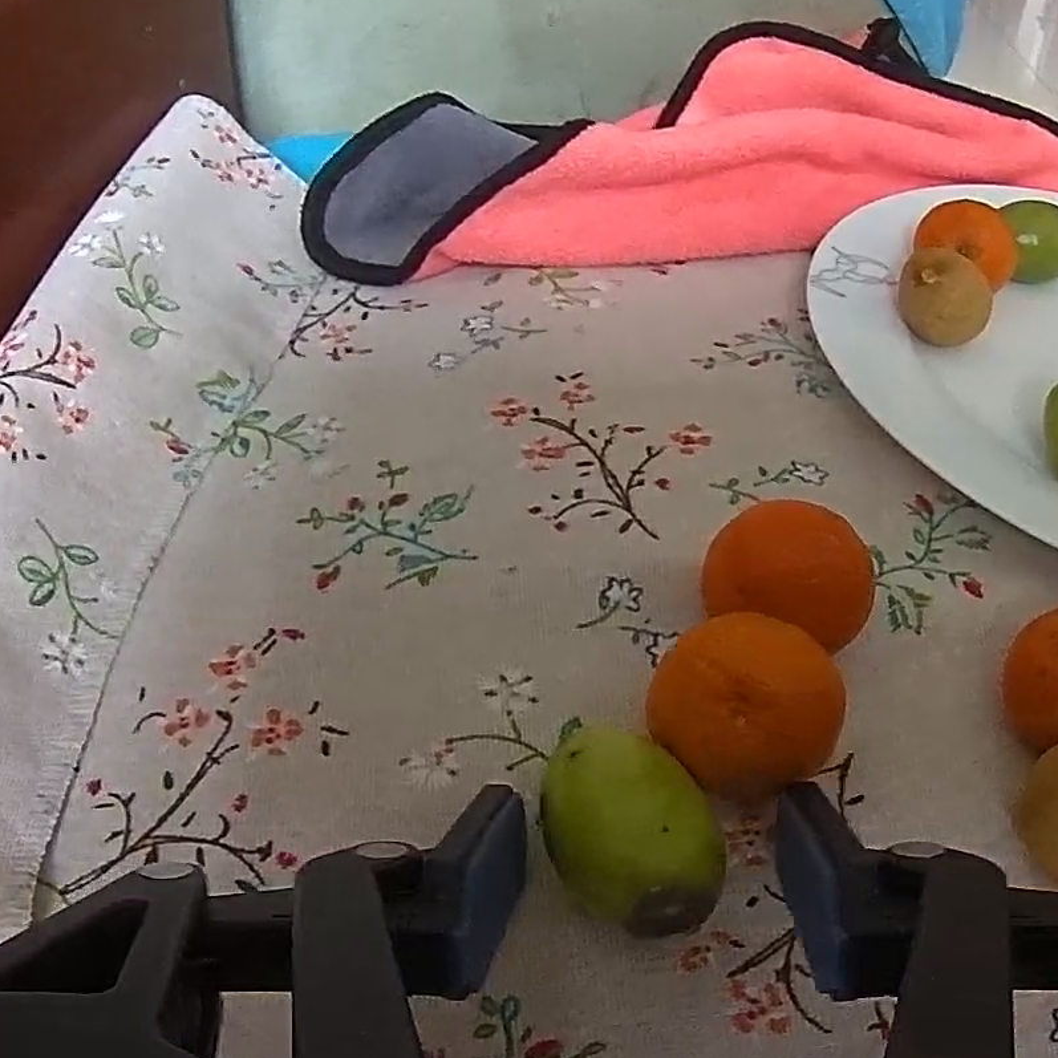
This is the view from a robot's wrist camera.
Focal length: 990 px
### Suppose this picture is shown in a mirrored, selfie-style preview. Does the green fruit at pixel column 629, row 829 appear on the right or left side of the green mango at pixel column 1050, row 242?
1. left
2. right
2.

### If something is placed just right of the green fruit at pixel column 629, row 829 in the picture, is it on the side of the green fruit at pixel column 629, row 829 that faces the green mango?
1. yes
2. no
1.

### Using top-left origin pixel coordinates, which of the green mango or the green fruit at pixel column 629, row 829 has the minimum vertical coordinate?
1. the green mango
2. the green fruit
1.

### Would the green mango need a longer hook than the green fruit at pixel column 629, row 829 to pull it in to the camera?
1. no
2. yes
2.

